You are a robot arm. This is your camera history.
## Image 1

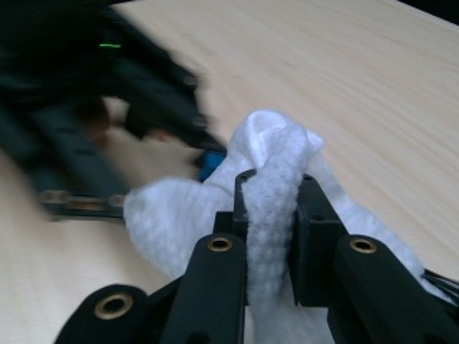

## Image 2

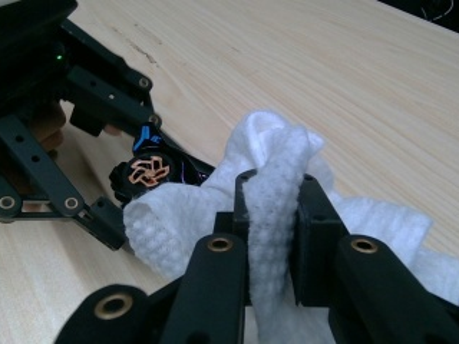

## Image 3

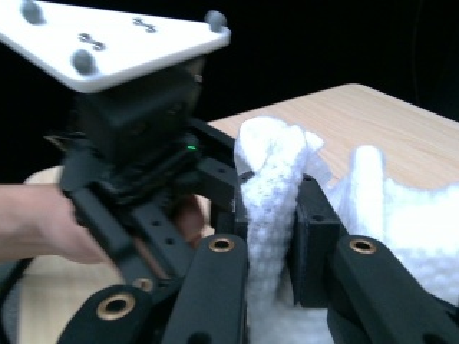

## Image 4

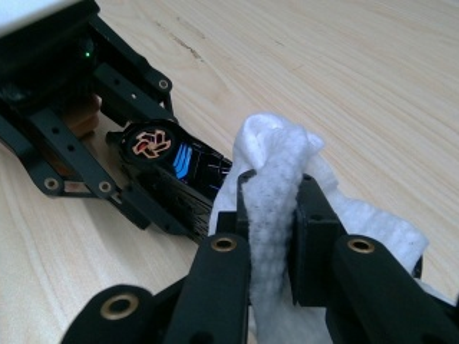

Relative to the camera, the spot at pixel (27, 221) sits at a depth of 191 millimetres.
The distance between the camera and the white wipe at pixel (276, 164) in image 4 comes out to 93 millimetres.
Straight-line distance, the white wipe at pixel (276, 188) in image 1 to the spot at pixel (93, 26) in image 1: 114 millimetres.
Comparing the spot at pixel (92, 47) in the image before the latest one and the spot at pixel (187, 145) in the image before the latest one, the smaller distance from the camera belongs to the spot at pixel (92, 47) in the image before the latest one.
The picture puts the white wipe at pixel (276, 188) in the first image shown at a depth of 82 millimetres.
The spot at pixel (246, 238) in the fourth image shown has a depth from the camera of 76 millimetres.
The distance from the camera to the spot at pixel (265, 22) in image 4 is 345 millimetres.
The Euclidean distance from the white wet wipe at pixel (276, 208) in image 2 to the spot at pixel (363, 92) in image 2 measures 243 millimetres.
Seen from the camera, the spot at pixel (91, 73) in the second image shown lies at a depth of 168 millimetres.
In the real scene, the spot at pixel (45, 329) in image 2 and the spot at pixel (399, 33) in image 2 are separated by 433 millimetres, point to point.
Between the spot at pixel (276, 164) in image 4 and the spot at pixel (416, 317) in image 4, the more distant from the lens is the spot at pixel (276, 164) in image 4.
